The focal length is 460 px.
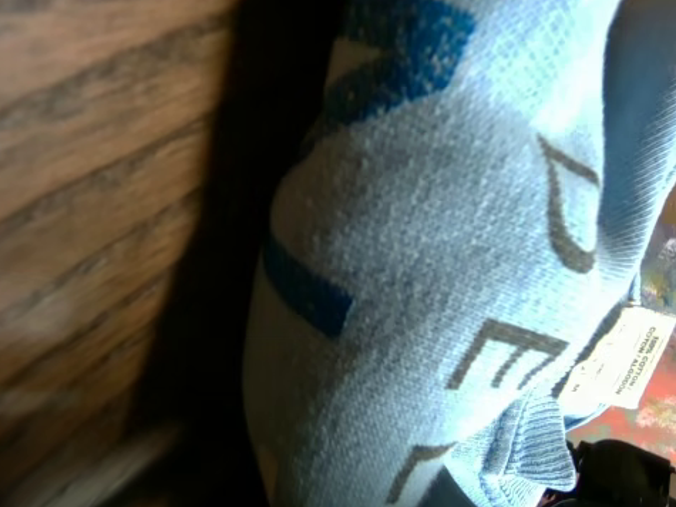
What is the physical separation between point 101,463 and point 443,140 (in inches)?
2.73

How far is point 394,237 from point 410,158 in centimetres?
1.1

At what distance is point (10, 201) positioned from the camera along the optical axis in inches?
1.67

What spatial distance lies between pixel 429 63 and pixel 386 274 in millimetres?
29

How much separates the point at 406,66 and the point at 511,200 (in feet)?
0.077

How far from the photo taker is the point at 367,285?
0.066 metres

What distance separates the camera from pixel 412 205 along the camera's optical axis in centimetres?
6.4

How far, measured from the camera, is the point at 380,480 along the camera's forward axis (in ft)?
0.241

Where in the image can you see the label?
(622, 358)

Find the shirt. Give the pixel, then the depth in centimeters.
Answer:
(453, 252), 6.5 centimeters

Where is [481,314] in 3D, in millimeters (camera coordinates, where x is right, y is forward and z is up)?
(21, 67, -9)

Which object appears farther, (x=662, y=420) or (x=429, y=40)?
(x=662, y=420)

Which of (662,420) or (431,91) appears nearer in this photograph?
(431,91)

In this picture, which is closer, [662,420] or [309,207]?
[309,207]

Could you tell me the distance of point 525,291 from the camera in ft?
0.219

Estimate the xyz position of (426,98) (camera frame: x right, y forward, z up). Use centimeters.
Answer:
(1.2, 6.3, 2.1)

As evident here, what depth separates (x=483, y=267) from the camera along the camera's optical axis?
0.065m

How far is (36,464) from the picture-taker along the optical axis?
0.058m

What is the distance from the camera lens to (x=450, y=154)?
6.4cm
